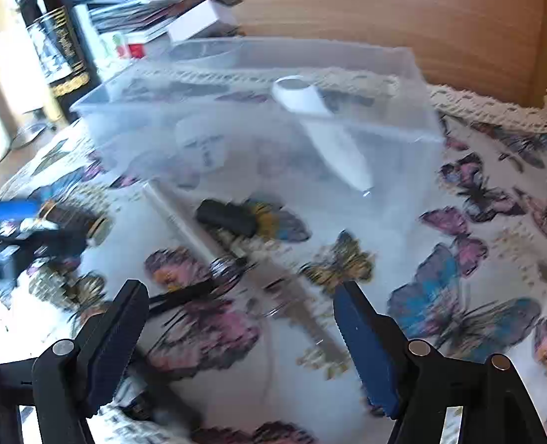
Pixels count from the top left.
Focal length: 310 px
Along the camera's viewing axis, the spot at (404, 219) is 0.185 m out.
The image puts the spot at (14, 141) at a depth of 0.341 m.
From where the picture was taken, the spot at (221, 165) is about 0.197 m away.
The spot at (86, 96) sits 0.199 m from the camera.
